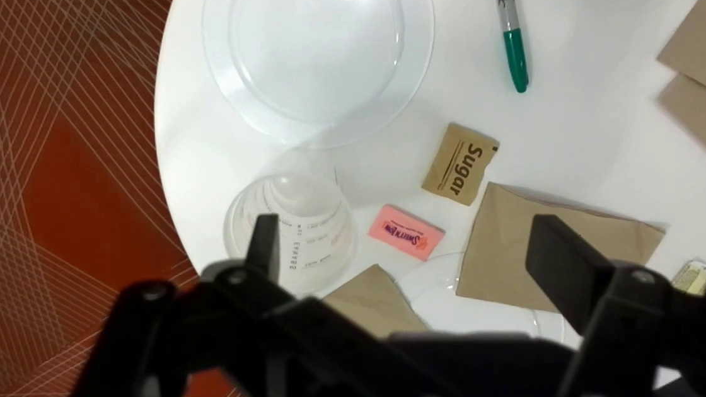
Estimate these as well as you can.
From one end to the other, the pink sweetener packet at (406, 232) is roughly 6 cm.
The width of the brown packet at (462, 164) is 5 cm.
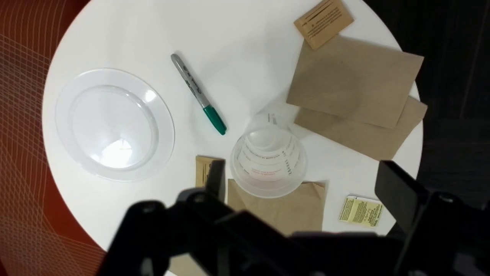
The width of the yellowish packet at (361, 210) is 7 cm.
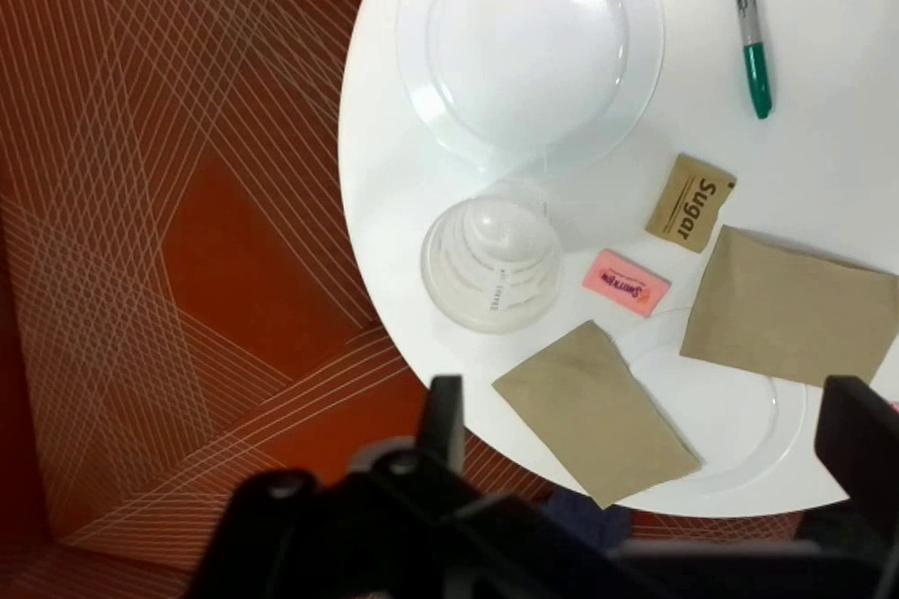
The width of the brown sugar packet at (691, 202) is 5 cm.
